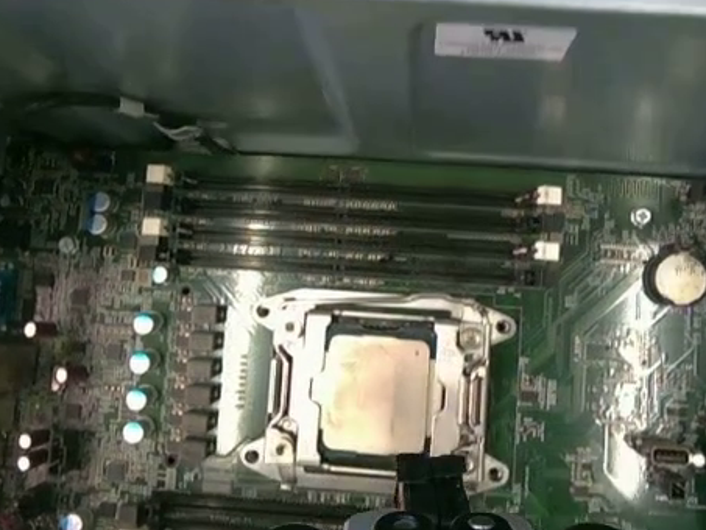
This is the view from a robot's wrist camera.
I want to know how far the silvery cpu cover at (469, 395) is from the camera. Answer in cm. Answer in JSON.

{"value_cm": 23.2}

What distance separates the coin battery at (675, 276) from the camera? Answer in cm. Answer in JSON.

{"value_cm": 22.8}

Tell me how far into the scene the point at (310, 156) sits, measured from the camera. Answer in cm. Answer in JSON.

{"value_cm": 25.2}

